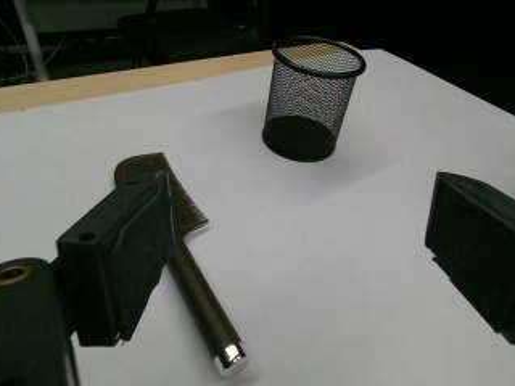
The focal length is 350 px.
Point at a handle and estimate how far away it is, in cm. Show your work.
Location: (214, 327)
Edges: (192, 313), (218, 300)
Size in the image = sqrt((218 - 192)**2 + (313 - 300)**2) = 29 px
Actual size ~ 1.7 cm
Distance from the camera = focal length * actual size / size in the image = 350 * 1.7 / 29 = 20.5 cm
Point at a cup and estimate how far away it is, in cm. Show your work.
Location: (309, 124)
Edges: (306, 162), (321, 37)
Size in the image = sqrt((321 - 306)**2 + (162 - 37)**2) = 126 px
Actual size ~ 12.9 cm
Distance from the camera = focal length * actual size / size in the image = 350 * 12.9 / 126 = 35.8 cm
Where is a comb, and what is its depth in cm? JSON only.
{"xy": [189, 221], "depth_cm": 27.5}
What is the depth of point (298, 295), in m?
0.25
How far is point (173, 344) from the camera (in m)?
0.21
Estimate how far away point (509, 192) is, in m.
0.39
